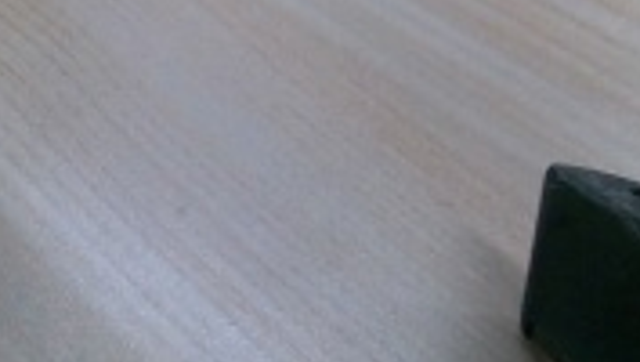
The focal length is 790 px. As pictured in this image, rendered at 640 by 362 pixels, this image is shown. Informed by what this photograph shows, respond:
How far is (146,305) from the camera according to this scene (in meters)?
0.103

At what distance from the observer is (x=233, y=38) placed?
12.6 centimetres

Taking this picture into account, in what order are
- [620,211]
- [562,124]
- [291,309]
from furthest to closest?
[562,124] > [291,309] > [620,211]

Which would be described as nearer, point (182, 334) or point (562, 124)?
point (182, 334)

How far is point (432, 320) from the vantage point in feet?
0.361

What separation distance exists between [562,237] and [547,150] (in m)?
0.039

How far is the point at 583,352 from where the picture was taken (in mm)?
88

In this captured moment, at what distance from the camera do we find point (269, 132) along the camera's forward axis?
0.391ft

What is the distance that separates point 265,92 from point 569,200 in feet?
0.165

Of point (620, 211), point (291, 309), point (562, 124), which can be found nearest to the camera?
point (620, 211)

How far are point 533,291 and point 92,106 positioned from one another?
66 mm

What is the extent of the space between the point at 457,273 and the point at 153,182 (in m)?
0.044

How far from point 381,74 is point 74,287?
5.8cm

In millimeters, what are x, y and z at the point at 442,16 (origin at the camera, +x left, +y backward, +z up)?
(-19, -136, 27)

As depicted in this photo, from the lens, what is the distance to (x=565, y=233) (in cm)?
8.9

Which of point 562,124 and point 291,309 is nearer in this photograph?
point 291,309

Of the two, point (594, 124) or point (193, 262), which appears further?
point (594, 124)

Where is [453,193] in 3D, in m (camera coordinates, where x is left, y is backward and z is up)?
(-0.018, -0.120, -0.002)

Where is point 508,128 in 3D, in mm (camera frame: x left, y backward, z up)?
(-27, -127, 8)

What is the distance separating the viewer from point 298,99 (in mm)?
123

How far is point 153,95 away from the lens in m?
0.119

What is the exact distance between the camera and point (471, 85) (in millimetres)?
130

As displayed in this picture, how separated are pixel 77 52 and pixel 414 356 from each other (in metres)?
0.067
